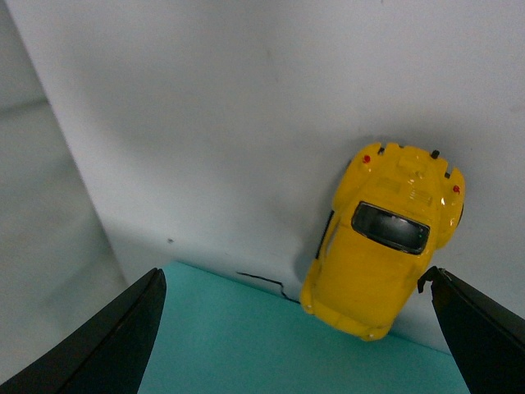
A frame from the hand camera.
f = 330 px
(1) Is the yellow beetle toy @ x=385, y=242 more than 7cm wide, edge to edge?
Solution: nope
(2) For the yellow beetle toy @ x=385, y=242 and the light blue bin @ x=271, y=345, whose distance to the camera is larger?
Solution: light blue bin
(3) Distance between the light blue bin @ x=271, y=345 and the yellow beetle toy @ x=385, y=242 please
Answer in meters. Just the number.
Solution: 0.097
